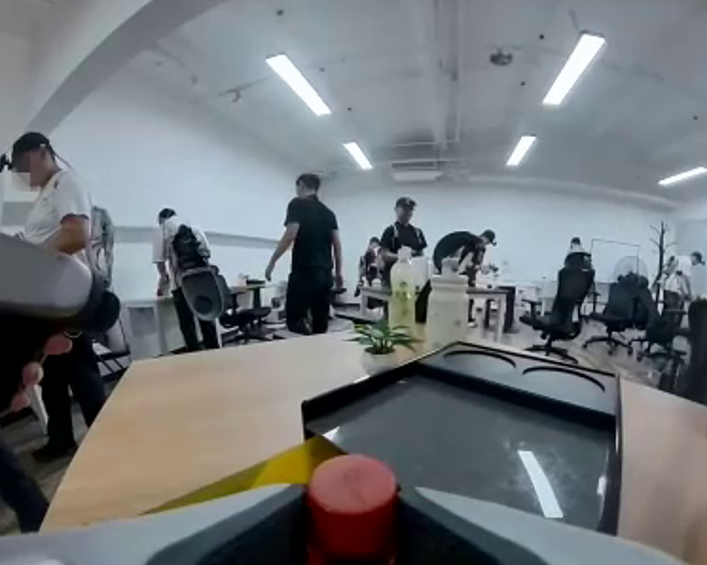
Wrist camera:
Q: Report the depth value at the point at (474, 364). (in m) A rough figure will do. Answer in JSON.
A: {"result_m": 0.3}
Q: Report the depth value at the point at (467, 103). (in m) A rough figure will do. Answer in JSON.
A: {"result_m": 4.1}
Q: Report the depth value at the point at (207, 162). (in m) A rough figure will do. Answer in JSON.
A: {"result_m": 3.5}
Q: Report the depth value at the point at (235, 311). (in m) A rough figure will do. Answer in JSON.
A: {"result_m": 3.5}
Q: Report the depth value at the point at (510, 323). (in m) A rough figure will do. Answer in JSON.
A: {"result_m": 4.2}
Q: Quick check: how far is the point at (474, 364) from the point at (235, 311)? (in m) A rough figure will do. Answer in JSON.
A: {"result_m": 3.6}
